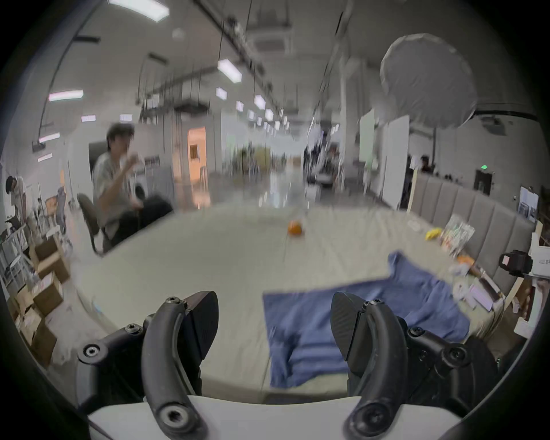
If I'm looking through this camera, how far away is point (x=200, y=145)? Approx. 628.7 cm.
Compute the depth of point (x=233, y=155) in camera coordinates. Approx. 648.8 cm.
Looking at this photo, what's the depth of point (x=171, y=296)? Approx. 40.1 cm.
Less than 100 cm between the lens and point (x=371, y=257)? Yes.
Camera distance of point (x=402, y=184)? Approx. 227.9 cm.
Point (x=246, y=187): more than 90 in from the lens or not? Yes.
